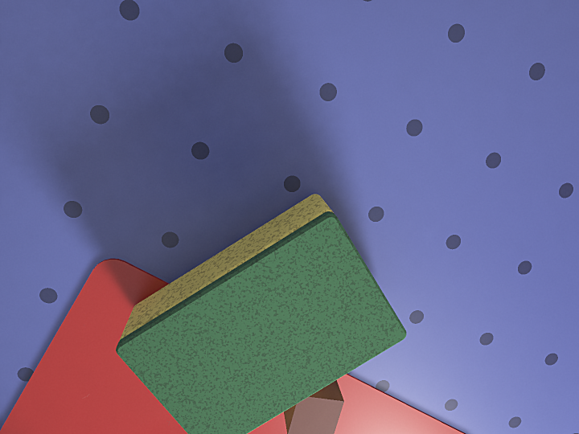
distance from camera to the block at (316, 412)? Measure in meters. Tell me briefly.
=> Relative to the camera, the block at (316, 412) sits at a depth of 0.225m.
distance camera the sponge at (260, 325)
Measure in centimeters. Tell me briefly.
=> In this image, the depth of the sponge at (260, 325) is roughly 19.1cm.
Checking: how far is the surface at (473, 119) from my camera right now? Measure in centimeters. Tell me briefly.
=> From where the picture was taken, the surface at (473, 119) is about 21.9cm away.
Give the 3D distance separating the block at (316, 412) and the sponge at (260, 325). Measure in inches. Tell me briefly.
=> Measured point to point, the block at (316, 412) and the sponge at (260, 325) are 2.6in apart.
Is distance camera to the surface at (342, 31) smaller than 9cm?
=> No
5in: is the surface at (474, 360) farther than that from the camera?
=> Yes
